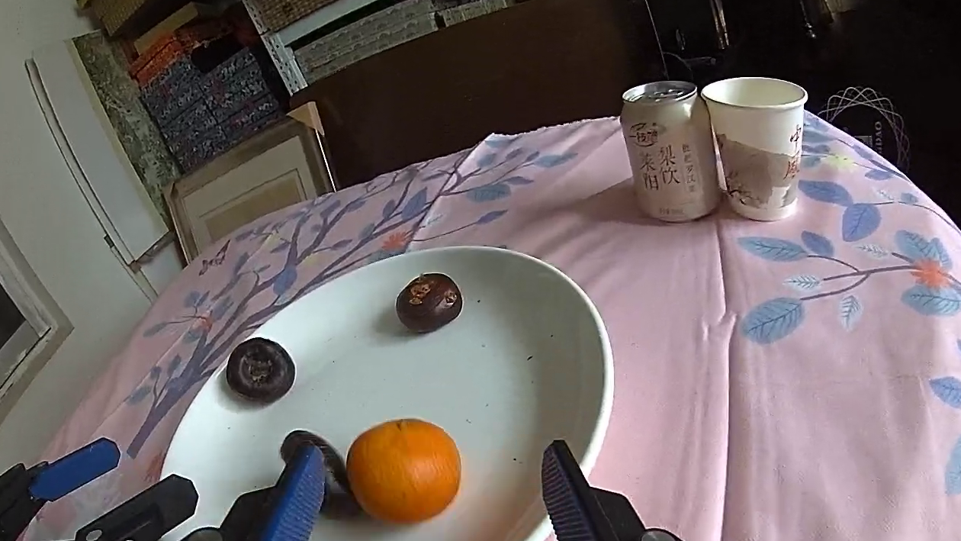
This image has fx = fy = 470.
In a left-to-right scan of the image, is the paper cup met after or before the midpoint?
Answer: after
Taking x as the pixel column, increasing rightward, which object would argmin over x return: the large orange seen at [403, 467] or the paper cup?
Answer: the large orange
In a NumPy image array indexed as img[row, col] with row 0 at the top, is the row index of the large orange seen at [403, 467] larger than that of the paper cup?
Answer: yes
